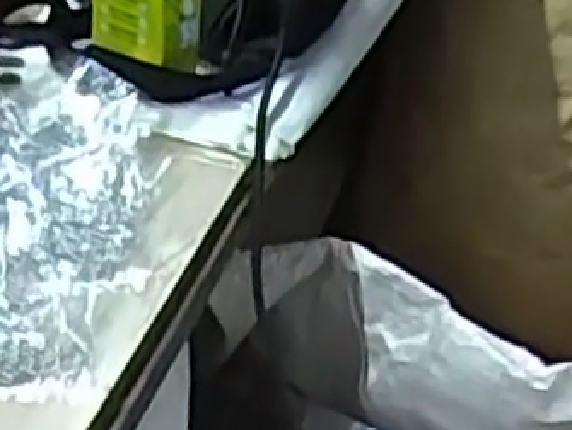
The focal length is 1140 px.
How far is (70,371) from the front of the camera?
52.9 centimetres

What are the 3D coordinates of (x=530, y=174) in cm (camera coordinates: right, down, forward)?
(34.9, -5.8, 161.5)

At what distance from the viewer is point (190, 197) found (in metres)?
0.632

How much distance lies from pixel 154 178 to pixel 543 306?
1164mm

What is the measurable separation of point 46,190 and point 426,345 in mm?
256

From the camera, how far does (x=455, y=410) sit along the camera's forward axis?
0.722m

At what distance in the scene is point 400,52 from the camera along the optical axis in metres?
1.508

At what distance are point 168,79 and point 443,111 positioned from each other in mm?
886

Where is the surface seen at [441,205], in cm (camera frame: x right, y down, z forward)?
(21.5, -1.3, 156.7)

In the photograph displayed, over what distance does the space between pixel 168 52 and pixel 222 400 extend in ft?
0.953

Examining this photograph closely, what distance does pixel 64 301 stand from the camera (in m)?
0.557

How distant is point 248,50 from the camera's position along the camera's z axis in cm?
73.5

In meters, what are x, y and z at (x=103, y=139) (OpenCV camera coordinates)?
(-0.102, -0.042, 0.658)

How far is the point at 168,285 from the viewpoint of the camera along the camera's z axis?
579 millimetres

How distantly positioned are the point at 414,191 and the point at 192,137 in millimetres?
897

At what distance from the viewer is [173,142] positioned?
2.205 ft

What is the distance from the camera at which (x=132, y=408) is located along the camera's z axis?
0.533 metres
